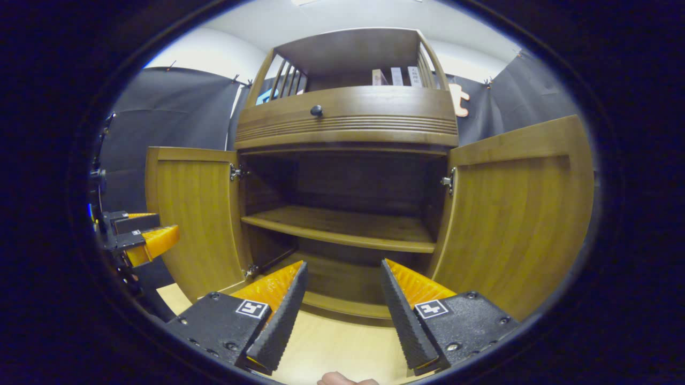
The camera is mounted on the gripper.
real distance the point at 207,143 to the point at 233,122: 274 millimeters
estimated depth of the point at 463,256: 193 millimeters
viewer distance to the point at 233,122: 983 millimeters
farther target (the point at 396,155, the point at 246,223): the point at 246,223
farthest of the point at 207,143 and the point at 441,98: the point at 207,143
lens-to-point at 303,143 distance: 330 millimeters
measured distance the point at 303,143 to the point at 441,98: 302 millimeters
